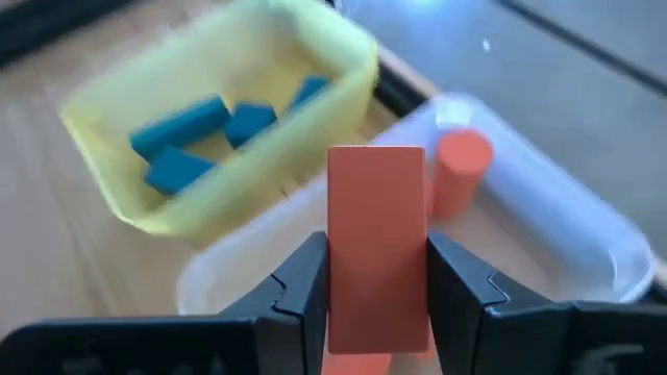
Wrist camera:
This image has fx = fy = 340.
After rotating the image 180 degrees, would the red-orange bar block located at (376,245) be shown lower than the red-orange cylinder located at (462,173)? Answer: no
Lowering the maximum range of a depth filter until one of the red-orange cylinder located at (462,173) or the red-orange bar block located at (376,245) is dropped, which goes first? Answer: the red-orange cylinder
